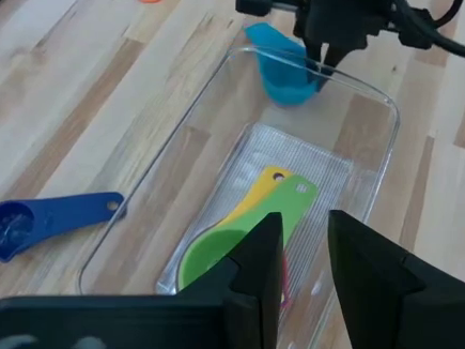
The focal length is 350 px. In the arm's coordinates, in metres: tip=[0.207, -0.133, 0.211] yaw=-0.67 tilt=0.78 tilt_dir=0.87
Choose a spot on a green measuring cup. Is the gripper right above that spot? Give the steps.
Green measuring cup: pixel (289, 200)
Going straight down, the gripper lands at: (276, 291)
Error right in the image ≈ 0.007 m
Error up in the image ≈ 0.065 m
Image right, in the arm's axes = (cos(yaw), sin(yaw)) = (cos(-0.67), sin(-0.67)) = (0.784, -0.621)
Image up, in the arm's axes = (-sin(yaw), cos(yaw)) = (0.621, 0.784)
Move = error right × image right + error up × image up = 0.007 × (0.784, -0.621) + 0.065 × (0.621, 0.784) = (0.046, 0.047) m
New position = tip + move = (0.207, -0.133) + (0.046, 0.047) = (0.253, -0.086) m
Length of the move = √(0.046² + 0.047²) = 0.066 m
Lined up (within 0.02 m)? 0.066 ≥ 0.02, so no
